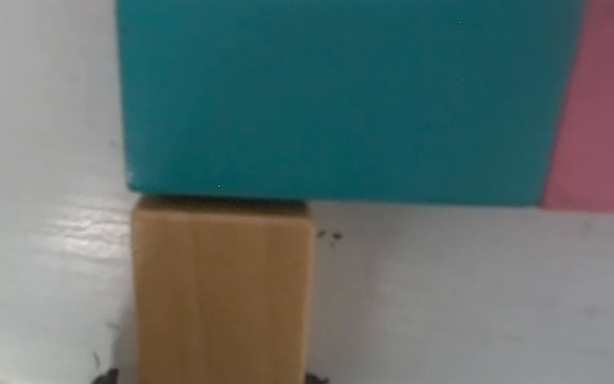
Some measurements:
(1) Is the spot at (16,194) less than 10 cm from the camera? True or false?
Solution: true
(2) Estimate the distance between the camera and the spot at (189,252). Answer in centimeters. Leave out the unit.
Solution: 7.2
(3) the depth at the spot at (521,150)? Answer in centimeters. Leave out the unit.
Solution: 7.2
